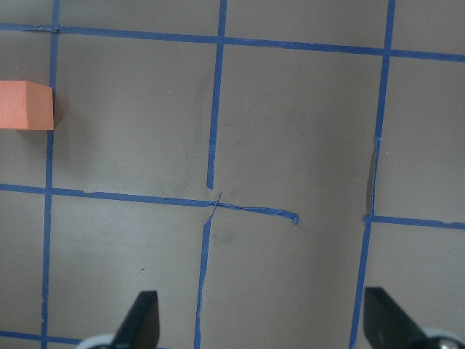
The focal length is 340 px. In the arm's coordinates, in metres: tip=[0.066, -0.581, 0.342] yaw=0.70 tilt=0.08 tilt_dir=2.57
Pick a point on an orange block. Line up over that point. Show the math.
Orange block: at (26, 101)
Where the gripper would land: (250, 209)
Error right in the image ~ -0.289 m
Error up in the image ~ 0.155 m
Image right, in the arm's axes = (cos(yaw), sin(yaw)) = (cos(0.70), sin(0.70)) = (0.765, 0.644)
Image up, in the arm's axes = (-sin(yaw), cos(yaw)) = (-0.644, 0.765)
Move = error right * image right + error up * image up = -0.289 * (0.765, 0.644) + 0.155 * (-0.644, 0.765) = (-0.321, -0.068) m
Target = tip + move = (0.066, -0.581) + (-0.321, -0.068) = (-0.255, -0.649) m
Length of the move = sqrt((-0.321)**2 + (-0.068)**2) = 0.328 m
Lined up before moving (within 0.02 m)? 0.328 >= 0.02, so no
